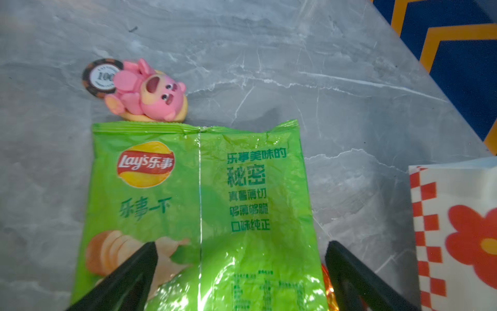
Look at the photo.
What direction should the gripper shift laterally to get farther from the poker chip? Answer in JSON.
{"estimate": "right"}
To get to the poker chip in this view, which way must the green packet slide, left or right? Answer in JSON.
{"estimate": "left"}
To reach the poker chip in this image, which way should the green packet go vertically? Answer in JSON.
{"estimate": "up"}
